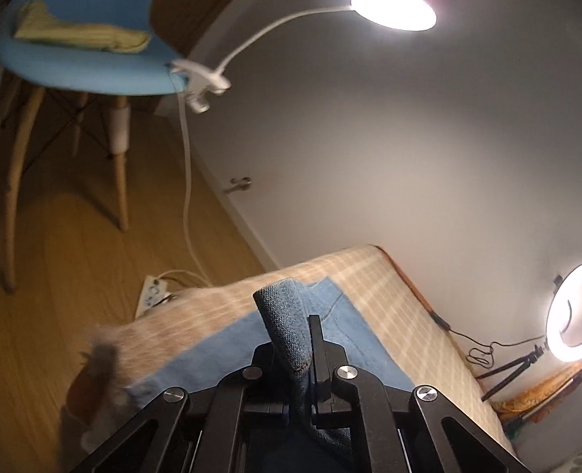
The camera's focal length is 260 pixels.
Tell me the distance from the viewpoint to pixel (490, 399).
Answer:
That's 44.0 centimetres.
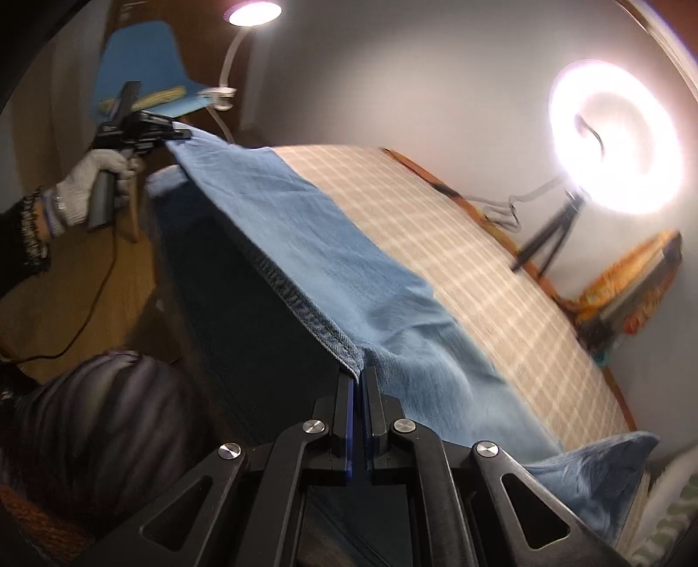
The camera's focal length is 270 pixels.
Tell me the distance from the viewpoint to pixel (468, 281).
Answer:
That's 37.8 centimetres.
